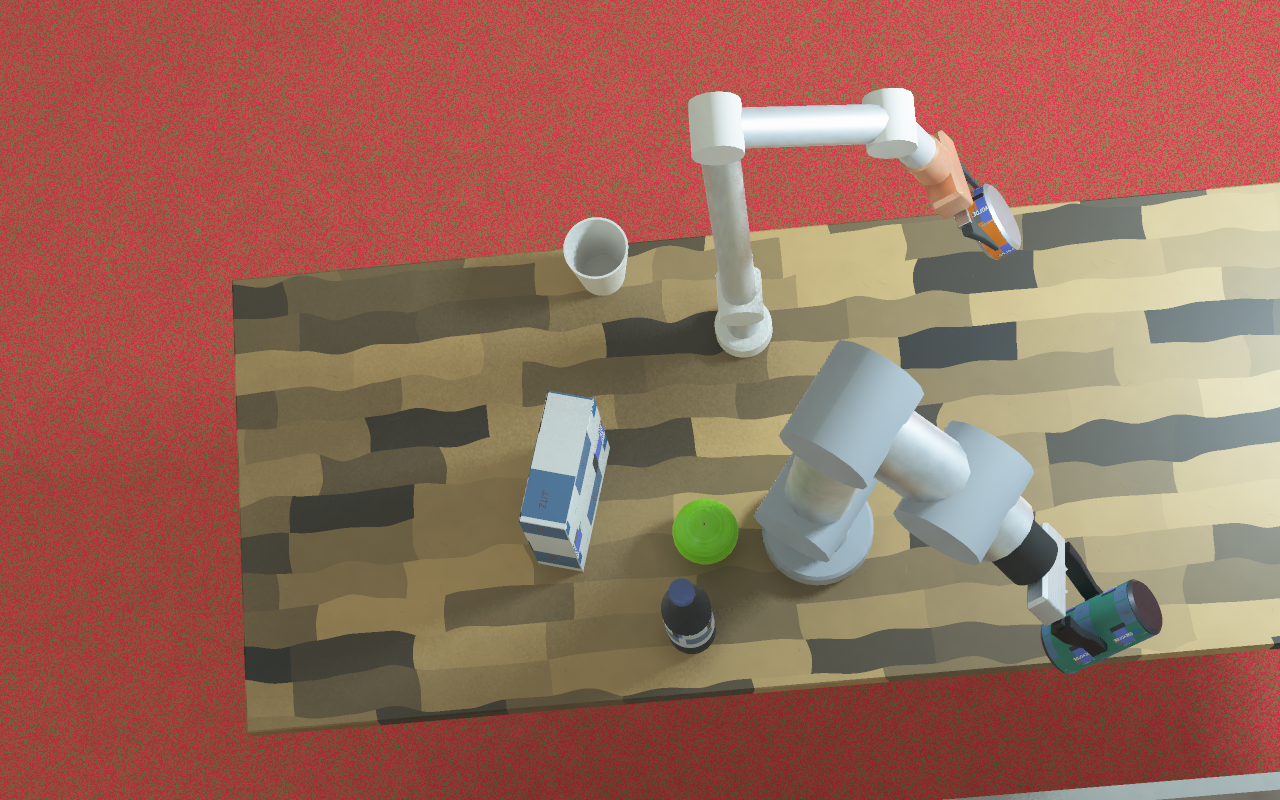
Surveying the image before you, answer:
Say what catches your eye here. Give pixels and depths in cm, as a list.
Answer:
- can (1108, 621): 302.2 cm

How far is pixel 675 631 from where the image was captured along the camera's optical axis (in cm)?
331.5

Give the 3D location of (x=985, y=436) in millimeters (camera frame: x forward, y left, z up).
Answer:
(2909, -363, -38)

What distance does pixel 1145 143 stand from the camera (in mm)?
4315

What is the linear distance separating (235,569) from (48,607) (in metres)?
0.29

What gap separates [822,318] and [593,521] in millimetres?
393

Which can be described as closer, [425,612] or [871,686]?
[425,612]

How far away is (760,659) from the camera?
11.244ft

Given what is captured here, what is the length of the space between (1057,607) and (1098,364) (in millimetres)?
612

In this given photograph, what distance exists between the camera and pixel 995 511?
2.91 metres

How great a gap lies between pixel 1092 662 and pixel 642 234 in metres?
1.47

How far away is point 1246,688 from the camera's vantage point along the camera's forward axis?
406.8 cm

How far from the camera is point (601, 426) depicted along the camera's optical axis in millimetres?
3404

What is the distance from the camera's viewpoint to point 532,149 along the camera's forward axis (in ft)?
14.39

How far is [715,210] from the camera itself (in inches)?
120.62

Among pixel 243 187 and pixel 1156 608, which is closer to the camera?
pixel 1156 608

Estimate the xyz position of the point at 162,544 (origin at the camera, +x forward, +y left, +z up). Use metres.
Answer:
(4.248, 0.732, -0.222)
